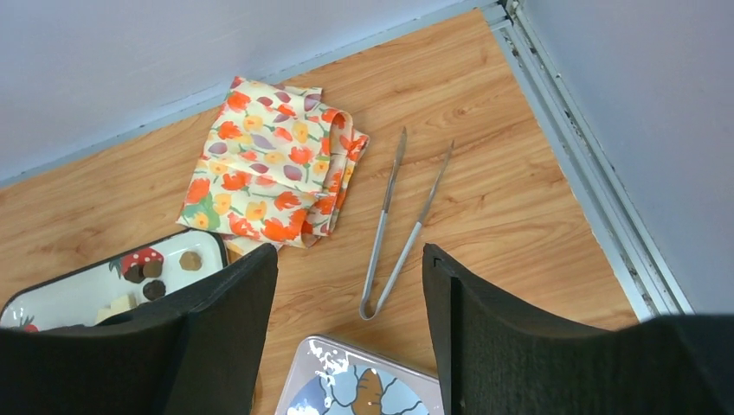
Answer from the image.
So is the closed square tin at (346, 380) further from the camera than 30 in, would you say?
nope
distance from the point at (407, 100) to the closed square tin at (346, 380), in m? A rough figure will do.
around 0.36 m
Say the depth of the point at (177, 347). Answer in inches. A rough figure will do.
around 3 in
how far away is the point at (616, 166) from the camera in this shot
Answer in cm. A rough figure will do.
around 46 cm
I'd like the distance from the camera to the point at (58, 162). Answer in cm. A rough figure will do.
around 61 cm
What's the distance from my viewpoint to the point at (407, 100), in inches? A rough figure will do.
around 21 in
